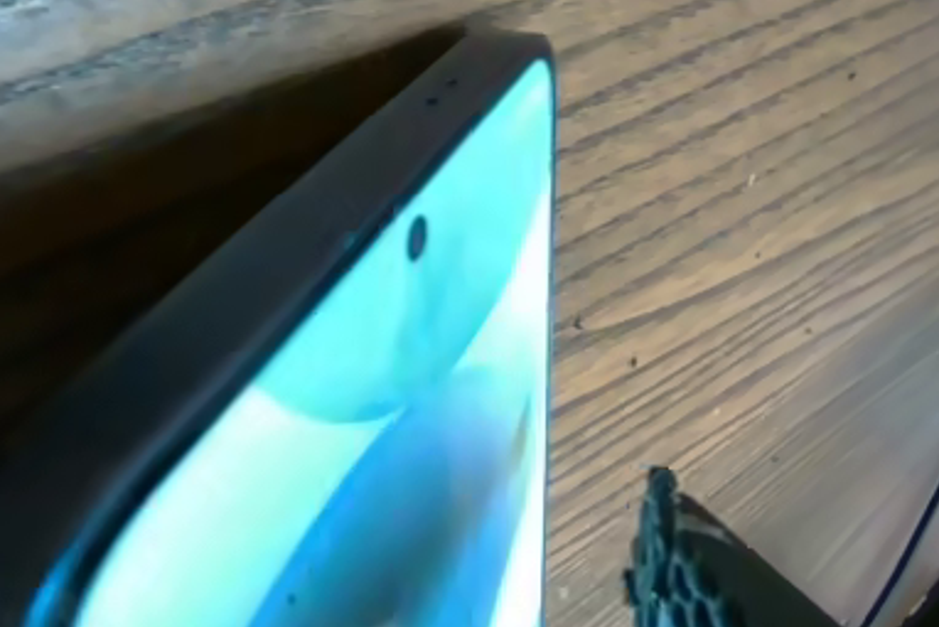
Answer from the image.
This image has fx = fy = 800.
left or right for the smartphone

left

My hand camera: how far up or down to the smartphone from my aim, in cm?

3 cm up

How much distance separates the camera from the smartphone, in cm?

6 cm

